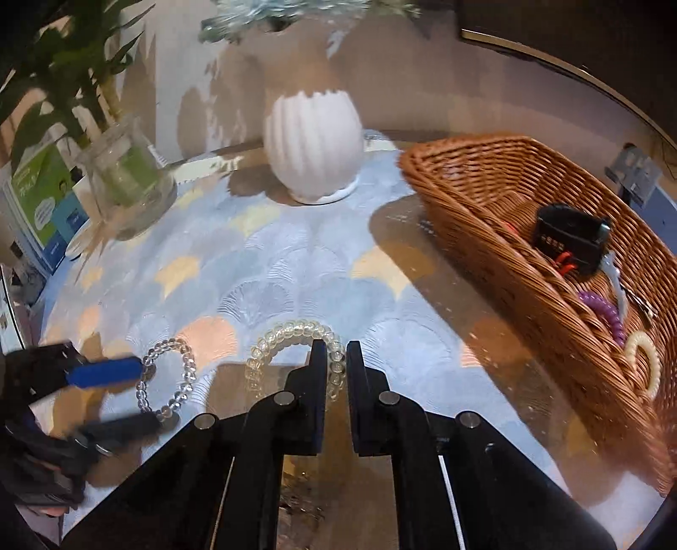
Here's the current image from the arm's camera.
- Where in the image do you see a white ribbed vase, and how far from the camera (in centimetres)?
- x=313, y=148, 19.0 cm
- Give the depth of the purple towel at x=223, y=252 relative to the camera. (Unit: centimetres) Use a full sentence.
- I'd need a view that shows the purple towel, and this one doesn't.
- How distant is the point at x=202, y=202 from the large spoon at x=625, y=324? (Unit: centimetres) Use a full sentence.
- I don't see the large spoon anywhere in the frame.
- Find a scallop-patterned mat and give the pixel.
- x=295, y=262
